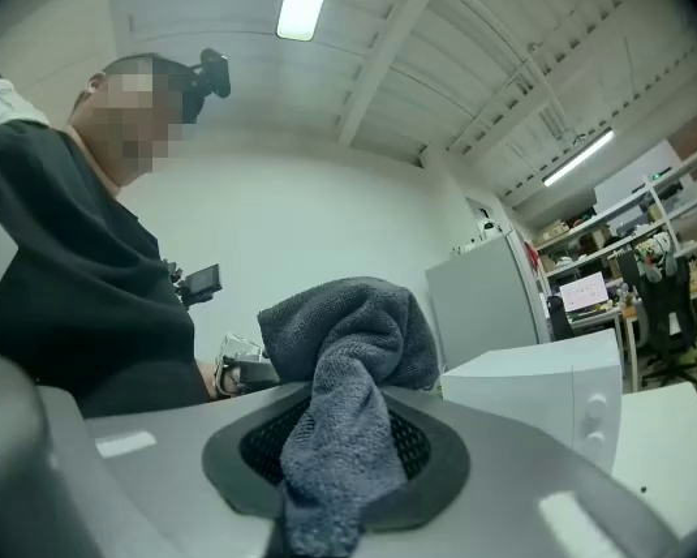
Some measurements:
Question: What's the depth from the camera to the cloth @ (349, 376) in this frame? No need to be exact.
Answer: It's about 8 centimetres away.

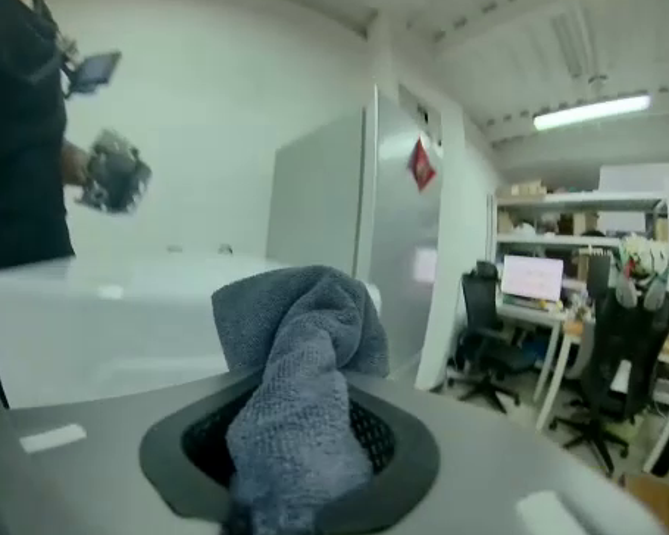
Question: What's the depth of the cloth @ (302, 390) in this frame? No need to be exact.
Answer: It's about 7 centimetres away.

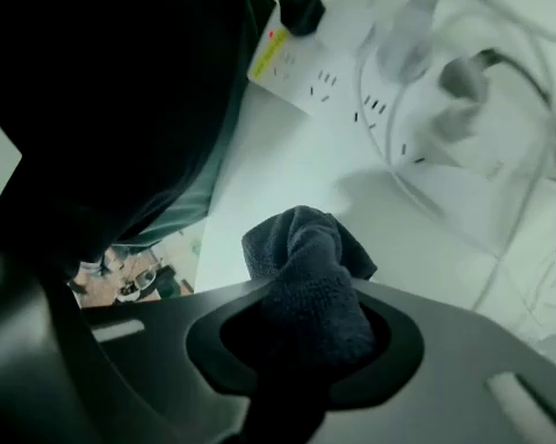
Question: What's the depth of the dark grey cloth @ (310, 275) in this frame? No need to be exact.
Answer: It's about 8 centimetres away.

